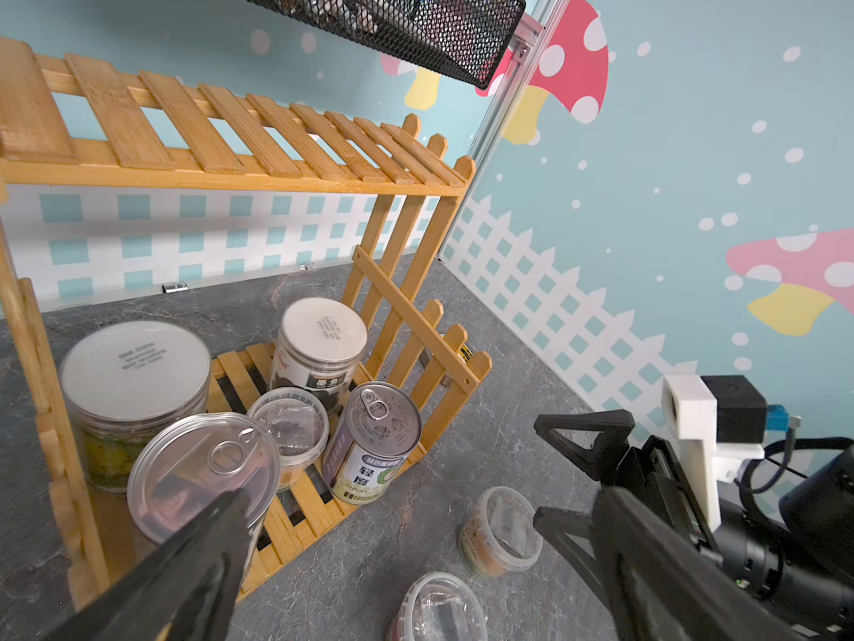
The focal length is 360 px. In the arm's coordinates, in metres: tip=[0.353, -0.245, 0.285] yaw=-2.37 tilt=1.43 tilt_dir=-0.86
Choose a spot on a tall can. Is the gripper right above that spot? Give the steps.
Tall can: at (204, 471)
Where the gripper would land: below the image
Gap right in the image: about -0.079 m
Gap up in the image: about 0.068 m
Image right, in the arm's axes = (cos(yaw), sin(yaw)) = (cos(-2.37), sin(-2.37)) = (-0.717, -0.697)
Image up, in the arm's axes = (-sin(yaw), cos(yaw)) = (0.697, -0.717)
Move = gap right * image right + gap up * image up = -0.079 * (-0.717, -0.697) + 0.068 * (0.697, -0.717) = (0.104, 0.006) m
New position = tip + move = (0.353, -0.245) + (0.104, 0.006) = (0.457, -0.239) m
Distance to move = sqrt(0.104^2 + 0.006^2) = 0.104 m
Lined up (within 0.02 m)? 0.104 >= 0.02, so no
